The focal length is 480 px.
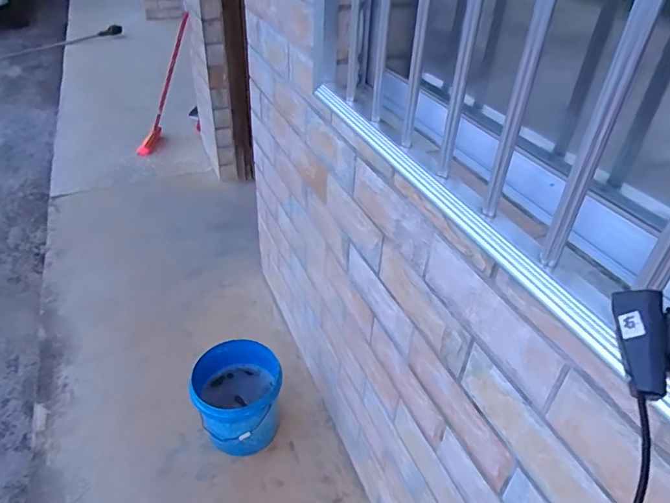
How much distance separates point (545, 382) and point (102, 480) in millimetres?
1230

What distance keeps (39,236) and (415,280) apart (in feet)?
6.525

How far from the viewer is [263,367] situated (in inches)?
56.50

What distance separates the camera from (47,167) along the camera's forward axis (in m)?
2.458

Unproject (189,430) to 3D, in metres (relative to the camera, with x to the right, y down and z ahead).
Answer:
(-0.429, 0.527, 1.402)

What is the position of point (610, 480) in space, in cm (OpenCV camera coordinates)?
(30.4, 25.3, 52.4)

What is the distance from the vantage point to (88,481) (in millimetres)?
1294

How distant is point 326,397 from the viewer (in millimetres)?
1453

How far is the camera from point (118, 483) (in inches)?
50.51

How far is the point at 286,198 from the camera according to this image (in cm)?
150.1

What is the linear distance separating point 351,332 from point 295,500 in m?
0.527

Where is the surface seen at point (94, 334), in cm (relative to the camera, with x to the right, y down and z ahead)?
(-85.6, 29.6, 169.0)

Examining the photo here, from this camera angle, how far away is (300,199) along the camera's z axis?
1.341 metres

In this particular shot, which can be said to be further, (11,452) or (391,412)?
(11,452)

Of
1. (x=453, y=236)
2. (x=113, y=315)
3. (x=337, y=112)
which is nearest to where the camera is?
(x=453, y=236)

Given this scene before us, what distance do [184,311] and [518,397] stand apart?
56.16 inches

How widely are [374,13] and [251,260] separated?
1.209m

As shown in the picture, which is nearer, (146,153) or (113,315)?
(113,315)

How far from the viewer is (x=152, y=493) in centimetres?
125.8

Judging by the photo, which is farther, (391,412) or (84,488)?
(84,488)

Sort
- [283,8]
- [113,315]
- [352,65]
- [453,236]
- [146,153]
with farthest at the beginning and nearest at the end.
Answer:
[146,153]
[113,315]
[283,8]
[352,65]
[453,236]

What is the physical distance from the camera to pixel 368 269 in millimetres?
1003

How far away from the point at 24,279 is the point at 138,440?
103.6 centimetres
